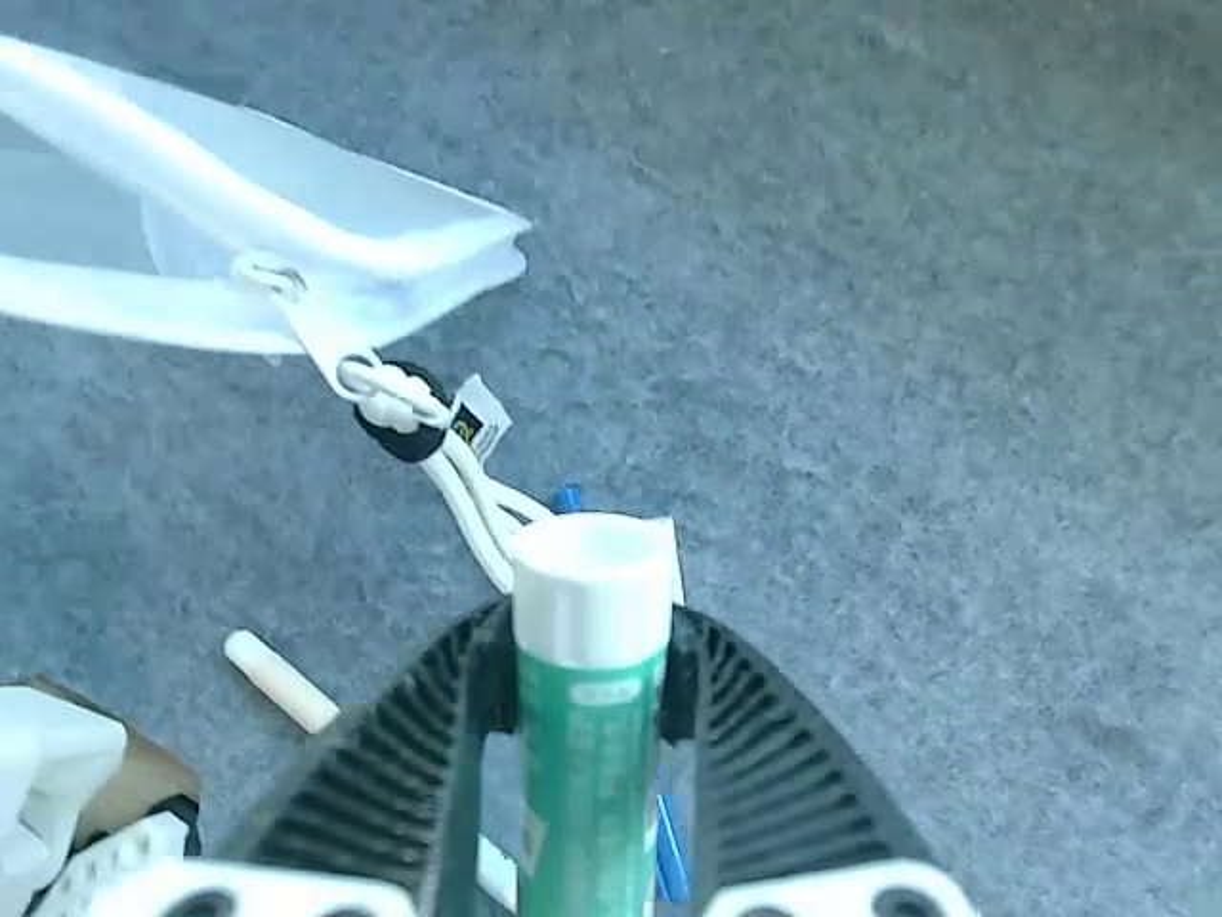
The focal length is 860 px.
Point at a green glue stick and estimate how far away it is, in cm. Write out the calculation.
Location: (589, 747)
Edge pixels: (520, 714), (657, 714)
Apparent size = 657 - 520 = 137 px
Real size ≈ 1.9 cm
Depth = focal length * real size / apparent size = 860 * 1.9 / 137 = 11.9 cm
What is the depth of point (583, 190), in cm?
34.5
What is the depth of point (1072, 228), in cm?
34.0
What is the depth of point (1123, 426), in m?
0.322
